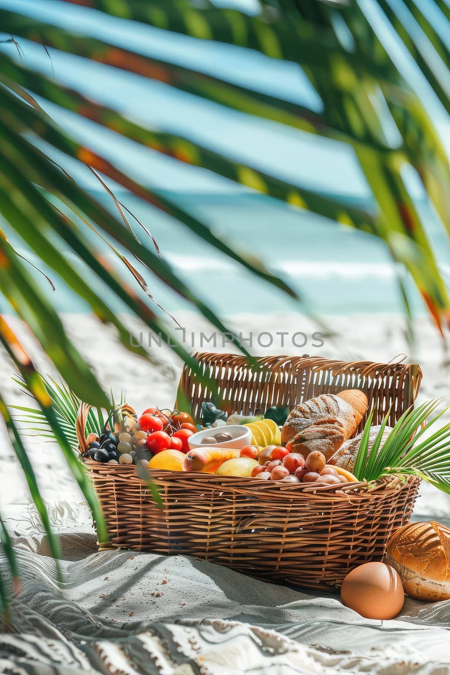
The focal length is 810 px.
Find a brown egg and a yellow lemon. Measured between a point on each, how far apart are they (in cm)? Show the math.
Brown egg: pixel (373, 590), depth ≈ 85.9 cm
Yellow lemon: pixel (237, 467), depth ≈ 95.4 cm
Difference across the image ≈ 18.4 cm
Depth difference = 95.4 - 85.9 = 9.5 cm
Distance = √(difference across the image² + depth difference²) = √(18.4² + 9.5²) = 20.7 cm
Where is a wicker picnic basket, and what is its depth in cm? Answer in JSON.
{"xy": [256, 505], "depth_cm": 87.2}
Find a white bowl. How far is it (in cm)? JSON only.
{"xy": [233, 429], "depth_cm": 111.6}
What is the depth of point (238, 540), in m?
0.901
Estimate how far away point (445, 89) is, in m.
0.419
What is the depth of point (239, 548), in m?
0.904
